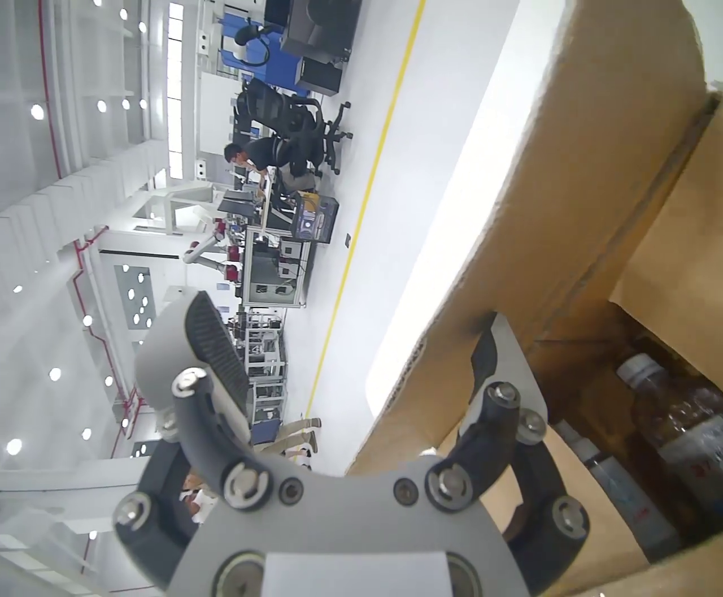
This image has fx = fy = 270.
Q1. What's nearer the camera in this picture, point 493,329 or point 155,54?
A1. point 493,329

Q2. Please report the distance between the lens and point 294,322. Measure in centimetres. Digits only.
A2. 435.2

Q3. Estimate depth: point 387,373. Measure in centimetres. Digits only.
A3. 66.1

